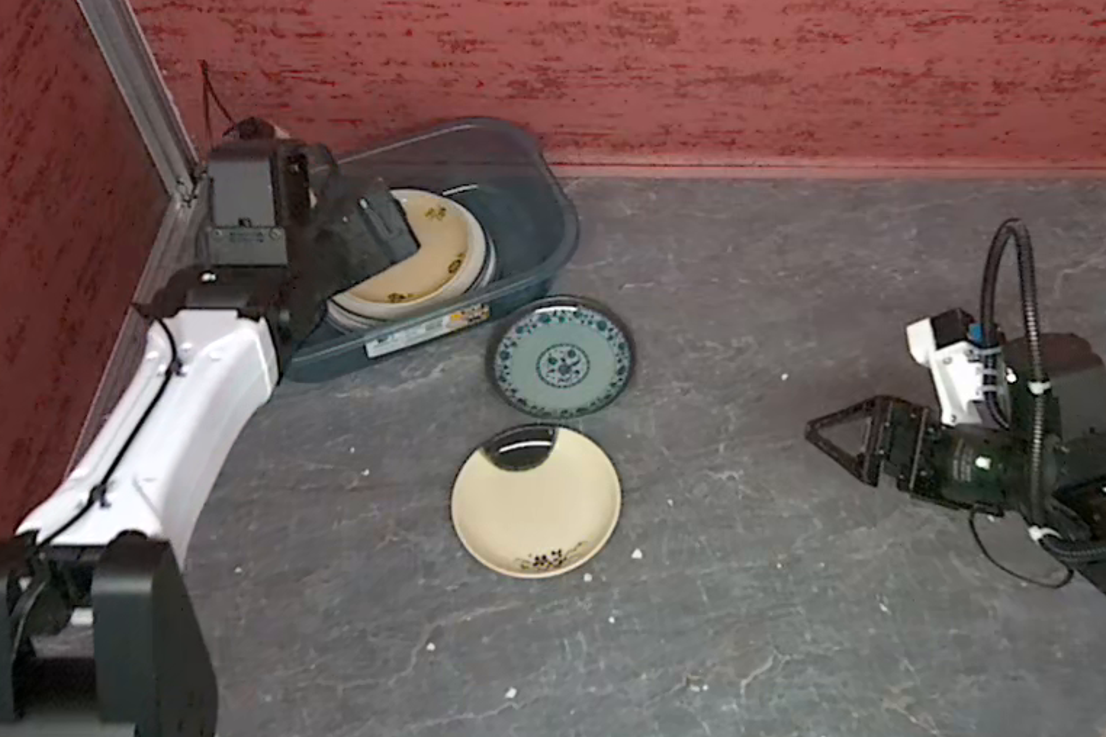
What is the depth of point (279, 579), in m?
0.922
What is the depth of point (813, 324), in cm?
111.2
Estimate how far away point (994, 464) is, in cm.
74.1
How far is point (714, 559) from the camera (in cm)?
93.7
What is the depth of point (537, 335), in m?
1.090
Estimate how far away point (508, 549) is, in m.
0.930
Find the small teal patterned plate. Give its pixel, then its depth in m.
(565, 357), 1.076 m
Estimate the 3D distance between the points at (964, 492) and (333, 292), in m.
0.488
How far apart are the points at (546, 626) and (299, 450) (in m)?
0.299
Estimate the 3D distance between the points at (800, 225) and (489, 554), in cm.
51.6
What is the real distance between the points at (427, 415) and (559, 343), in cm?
15.2
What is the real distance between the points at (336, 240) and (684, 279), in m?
0.458
